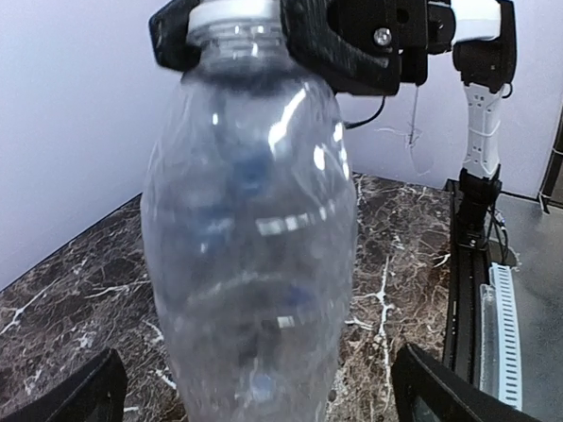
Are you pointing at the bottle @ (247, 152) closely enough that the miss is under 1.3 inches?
no

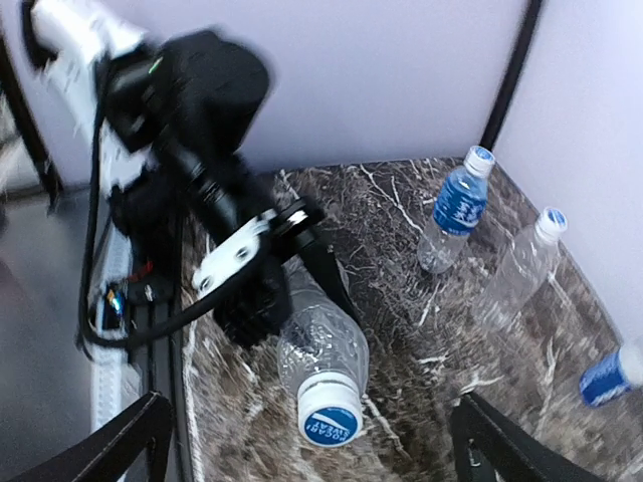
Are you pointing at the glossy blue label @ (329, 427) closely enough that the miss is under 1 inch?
no

